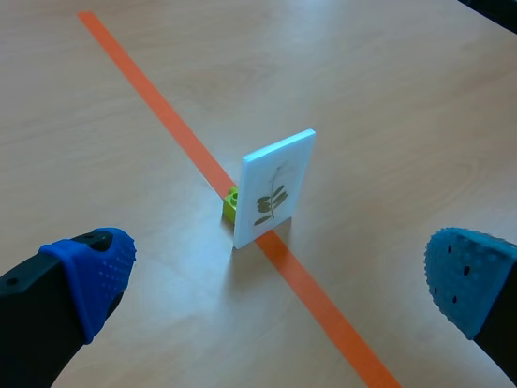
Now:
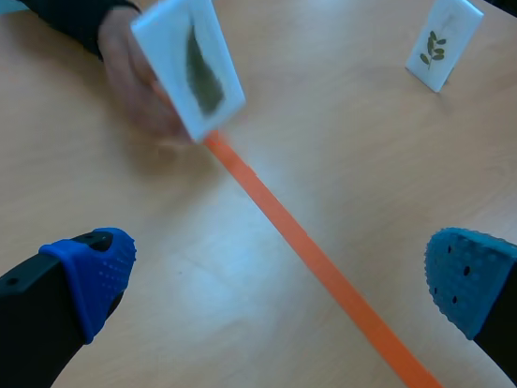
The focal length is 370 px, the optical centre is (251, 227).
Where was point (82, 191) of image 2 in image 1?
[36, 179]
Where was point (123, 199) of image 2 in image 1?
[78, 187]
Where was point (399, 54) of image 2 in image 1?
[372, 50]
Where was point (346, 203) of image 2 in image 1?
[311, 197]
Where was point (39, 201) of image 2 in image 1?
out of view
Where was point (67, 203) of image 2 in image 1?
[19, 191]
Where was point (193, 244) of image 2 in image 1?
[150, 235]
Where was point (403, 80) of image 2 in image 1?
[375, 75]
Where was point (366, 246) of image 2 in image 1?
[330, 240]
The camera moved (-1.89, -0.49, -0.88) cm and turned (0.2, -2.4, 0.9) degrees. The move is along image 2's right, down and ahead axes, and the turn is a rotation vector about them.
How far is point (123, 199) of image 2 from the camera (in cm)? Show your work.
Same point in image 1: (78, 187)
Lens distortion: small
Corrected for the turn = (78, 187) rotated by (-0.2, 2.4, -0.9) degrees = (96, 192)
Shift in x = 96 - 123 = -27 px
Pixels from centre = 96 - 251 = -155 px
Depth = (focal length * move right - pixels from centre * move ahead) / shift = (370 * (-1.89) - (-155) * (-0.88)) / (-27) = (-699.3 - 136.4) / (-27) = -835.7 / (-27) = 31.0 cm
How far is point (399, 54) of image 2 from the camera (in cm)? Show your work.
Same point in image 1: (372, 50)
Lens distortion: small
Corrected for the turn = (372, 50) rotated by (-0.2, 2.4, -0.9) degrees = (386, 47)
Shift in x = 386 - 399 = -13 px
Pixels from centre = 386 - 251 = 135 px
Depth = (focal length * move right - pixels from centre * move ahead) / shift = (370 * (-1.89) - 135 * (-0.88)) / (-13) = (-699.3 - (-118.8)) / (-13) = -580.5 / (-13) = 44.7 cm
